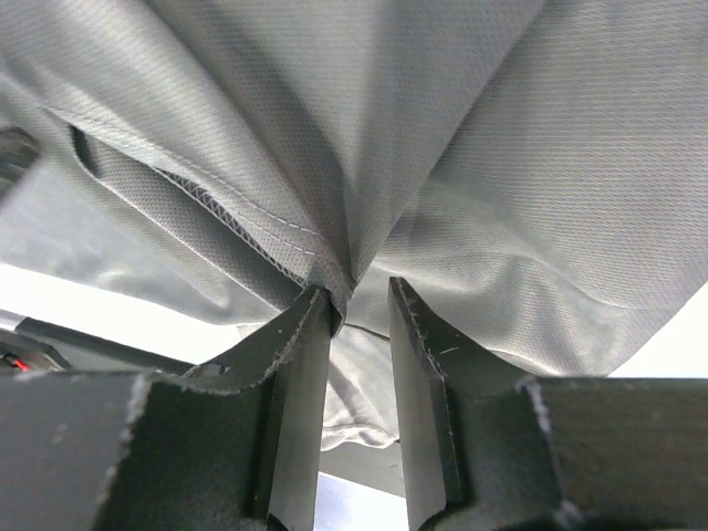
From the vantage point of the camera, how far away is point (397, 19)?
109 mm

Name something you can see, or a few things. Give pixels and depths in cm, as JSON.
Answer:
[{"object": "gathered hem", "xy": [221, 216], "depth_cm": 17.0}]

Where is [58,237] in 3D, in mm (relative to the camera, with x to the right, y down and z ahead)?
(-172, -18, 244)

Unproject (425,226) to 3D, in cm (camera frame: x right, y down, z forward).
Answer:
(2.3, -1.5, 15.1)

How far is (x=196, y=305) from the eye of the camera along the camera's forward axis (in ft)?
0.77

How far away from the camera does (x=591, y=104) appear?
4.32 inches

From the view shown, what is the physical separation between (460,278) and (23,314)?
35.6cm

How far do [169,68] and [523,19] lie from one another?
105mm

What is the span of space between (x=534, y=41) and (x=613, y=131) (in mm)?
31

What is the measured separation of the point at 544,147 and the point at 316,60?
0.07m

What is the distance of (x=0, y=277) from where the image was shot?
0.985ft

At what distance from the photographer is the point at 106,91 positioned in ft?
0.50

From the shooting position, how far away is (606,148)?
0.376ft

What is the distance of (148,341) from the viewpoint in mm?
298

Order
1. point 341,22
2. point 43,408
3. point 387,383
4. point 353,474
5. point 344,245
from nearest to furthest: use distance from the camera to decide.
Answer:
point 43,408
point 341,22
point 344,245
point 387,383
point 353,474

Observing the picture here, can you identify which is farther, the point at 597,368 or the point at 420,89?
the point at 597,368

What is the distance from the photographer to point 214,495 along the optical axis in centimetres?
5.1

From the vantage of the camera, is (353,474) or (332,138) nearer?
(332,138)
